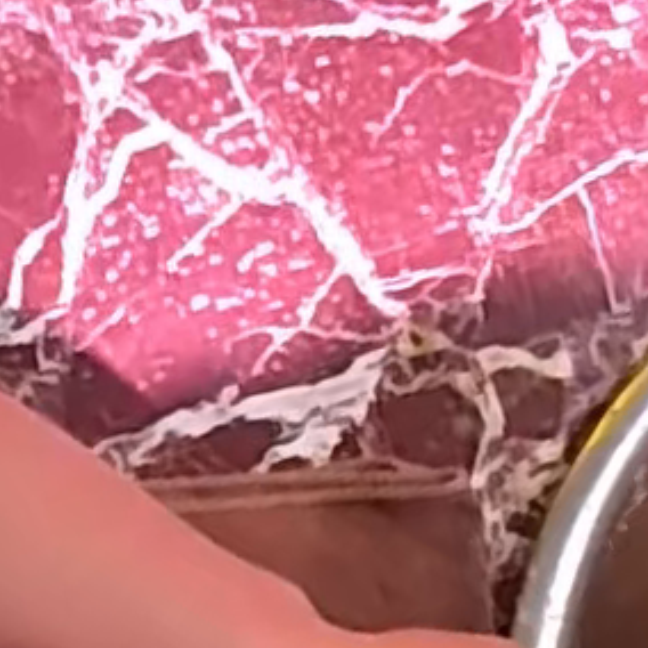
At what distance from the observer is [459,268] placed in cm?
59.1

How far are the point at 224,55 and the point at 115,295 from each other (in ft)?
0.36

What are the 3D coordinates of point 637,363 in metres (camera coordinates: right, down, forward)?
(0.124, 0.016, 0.575)

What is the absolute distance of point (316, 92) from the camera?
60.9cm

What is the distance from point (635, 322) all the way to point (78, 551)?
27.1 cm

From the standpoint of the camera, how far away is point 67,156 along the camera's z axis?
0.61 metres

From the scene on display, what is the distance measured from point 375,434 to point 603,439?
8.9 centimetres

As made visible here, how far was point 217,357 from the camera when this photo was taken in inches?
23.03

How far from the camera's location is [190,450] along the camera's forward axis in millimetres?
575

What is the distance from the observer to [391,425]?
0.57m

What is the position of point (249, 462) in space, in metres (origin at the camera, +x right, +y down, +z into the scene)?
(-0.029, 0.054, 0.574)

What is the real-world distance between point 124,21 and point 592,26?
0.641ft

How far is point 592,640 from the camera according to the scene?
0.57 meters

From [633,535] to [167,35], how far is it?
282 mm

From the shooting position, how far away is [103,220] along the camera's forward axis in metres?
0.60

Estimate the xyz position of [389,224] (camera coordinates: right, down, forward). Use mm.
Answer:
(27, -40, 595)

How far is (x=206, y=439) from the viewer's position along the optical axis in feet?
1.90
